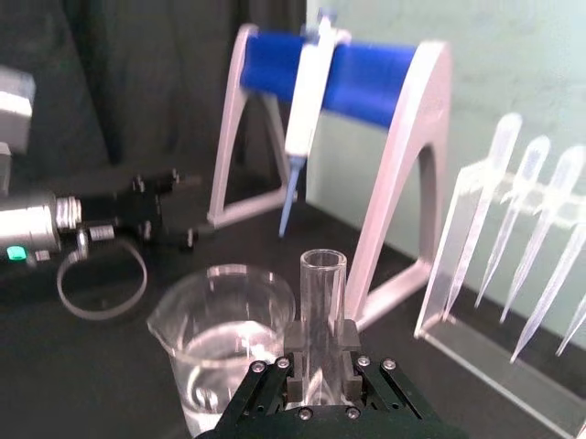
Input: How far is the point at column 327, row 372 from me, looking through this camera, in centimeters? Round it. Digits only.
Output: 14
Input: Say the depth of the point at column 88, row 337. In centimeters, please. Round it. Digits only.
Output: 38
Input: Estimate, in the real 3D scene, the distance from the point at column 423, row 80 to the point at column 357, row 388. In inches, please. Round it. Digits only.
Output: 10
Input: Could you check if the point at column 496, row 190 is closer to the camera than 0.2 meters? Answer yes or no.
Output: No.
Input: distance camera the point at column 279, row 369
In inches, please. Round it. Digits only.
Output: 5
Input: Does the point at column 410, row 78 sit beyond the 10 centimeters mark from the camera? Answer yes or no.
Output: Yes.
